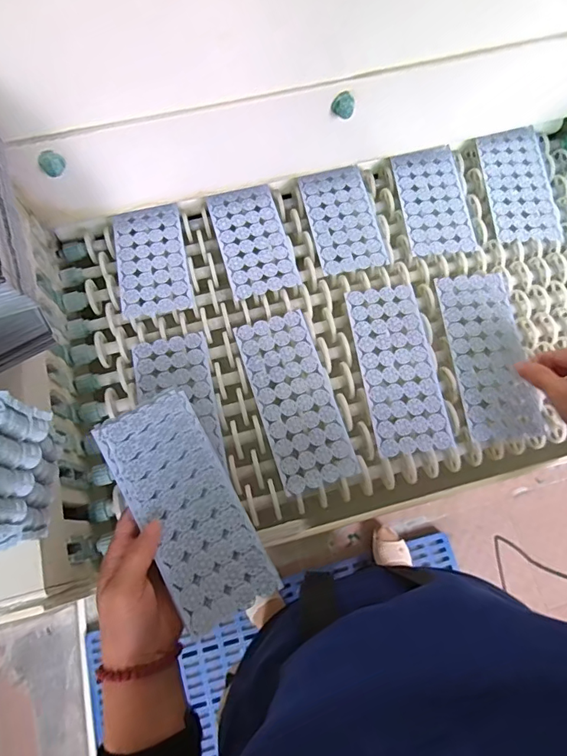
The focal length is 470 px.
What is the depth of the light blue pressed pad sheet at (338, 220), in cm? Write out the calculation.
Edges: (328, 171), (358, 270)
Physical size ≈ 12.8 cm
Apparent size = √((358 - 328)² + (270 - 171)²) = 103 px
Distance from the camera = focal length × physical size / apparent size = 470 × 12.8 / 103 = 58.4 cm
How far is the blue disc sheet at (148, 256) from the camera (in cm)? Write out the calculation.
Edges: (141, 210), (160, 315)
Physical size ≈ 12.8 cm
Apparent size = √((160 - 141)² + (315 - 210)²) = 107 px
Distance from the camera = focal length × physical size / apparent size = 470 × 12.8 / 107 = 56.2 cm
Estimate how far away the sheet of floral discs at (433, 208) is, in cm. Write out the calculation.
Edges: (421, 151), (446, 255)
Physical size ≈ 13.5 cm
Apparent size = √((446 - 421)² + (255 - 151)²) = 107 px
Distance from the camera = focal length × physical size / apparent size = 470 × 13.5 / 107 = 59.3 cm
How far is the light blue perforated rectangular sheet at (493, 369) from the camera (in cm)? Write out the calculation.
Edges: (471, 275), (510, 443)
Physical size ≈ 19.3 cm
Apparent size = √((510 - 471)² + (443 - 275)²) = 172 px
Distance from the camera = focal length × physical size / apparent size = 470 × 19.3 / 172 = 52.7 cm
